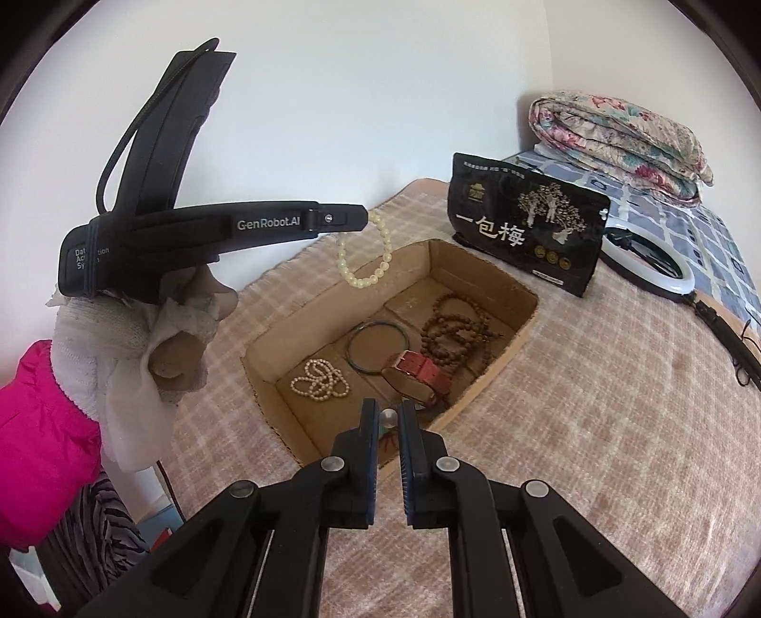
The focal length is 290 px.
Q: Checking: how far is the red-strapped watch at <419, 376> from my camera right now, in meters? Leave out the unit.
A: 0.23
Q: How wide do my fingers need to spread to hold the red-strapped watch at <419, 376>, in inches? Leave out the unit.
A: 2
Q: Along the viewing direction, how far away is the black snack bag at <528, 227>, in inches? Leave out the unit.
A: 14
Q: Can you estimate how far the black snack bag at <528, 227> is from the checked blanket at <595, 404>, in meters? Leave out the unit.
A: 0.24
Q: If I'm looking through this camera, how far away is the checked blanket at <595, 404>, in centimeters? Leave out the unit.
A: 23
